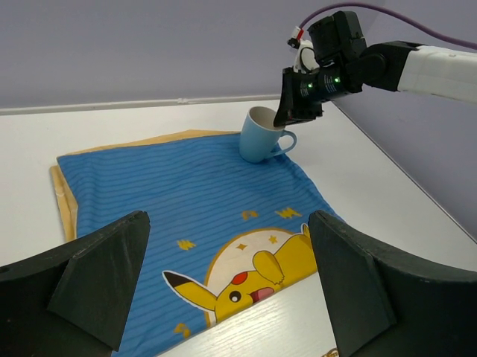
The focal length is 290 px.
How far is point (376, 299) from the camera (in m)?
0.079
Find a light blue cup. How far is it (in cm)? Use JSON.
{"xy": [258, 135], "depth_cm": 57.7}
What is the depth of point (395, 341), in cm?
7.3
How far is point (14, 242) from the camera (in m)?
0.405
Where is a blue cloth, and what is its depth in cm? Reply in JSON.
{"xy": [194, 186], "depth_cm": 55.0}
